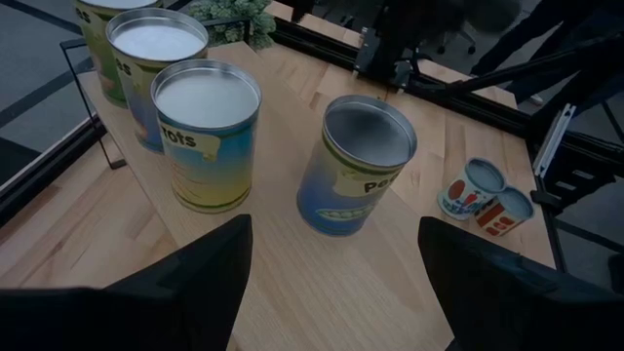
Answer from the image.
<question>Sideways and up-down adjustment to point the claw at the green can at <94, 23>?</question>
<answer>Left 7.1 inches / up 3.4 inches.</answer>
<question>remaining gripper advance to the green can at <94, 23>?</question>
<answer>Roughly 6.7 inches.</answer>
